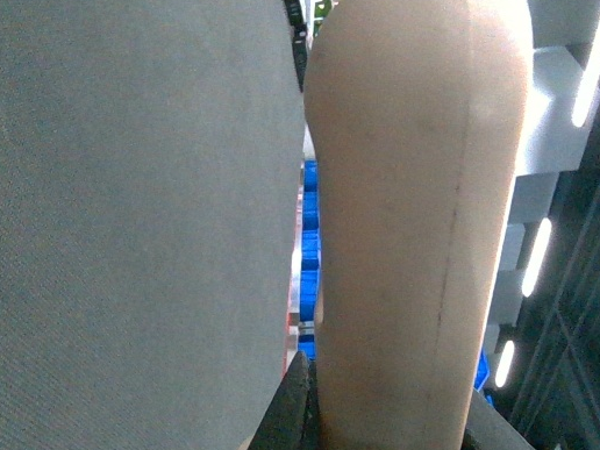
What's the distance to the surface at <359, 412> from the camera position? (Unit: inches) 2.7 inches
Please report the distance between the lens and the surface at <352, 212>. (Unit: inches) 2.4 inches
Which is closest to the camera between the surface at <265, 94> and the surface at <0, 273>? the surface at <0, 273>
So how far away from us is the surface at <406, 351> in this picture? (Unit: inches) 2.5 inches
